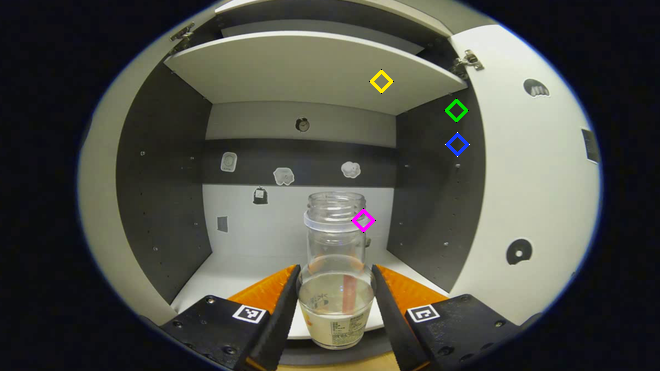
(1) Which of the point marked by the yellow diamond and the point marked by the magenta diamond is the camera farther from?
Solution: the point marked by the yellow diamond
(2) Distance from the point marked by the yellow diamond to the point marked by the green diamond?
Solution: 0.145 m
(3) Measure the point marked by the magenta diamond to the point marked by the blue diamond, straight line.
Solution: 0.256 m
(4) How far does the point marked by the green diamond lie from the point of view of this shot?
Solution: 0.223 m
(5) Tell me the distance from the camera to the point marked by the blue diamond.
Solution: 0.232 m
